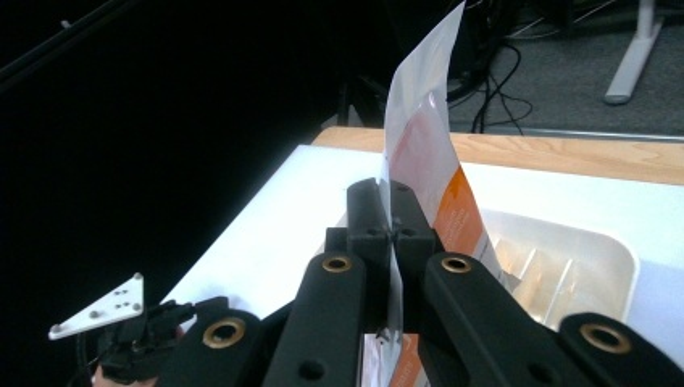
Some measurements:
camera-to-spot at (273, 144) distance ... 1434 mm
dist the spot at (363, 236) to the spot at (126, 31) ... 1210 mm
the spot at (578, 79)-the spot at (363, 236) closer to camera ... the spot at (363, 236)
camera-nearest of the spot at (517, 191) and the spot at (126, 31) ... the spot at (517, 191)
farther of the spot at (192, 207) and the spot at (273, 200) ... the spot at (192, 207)
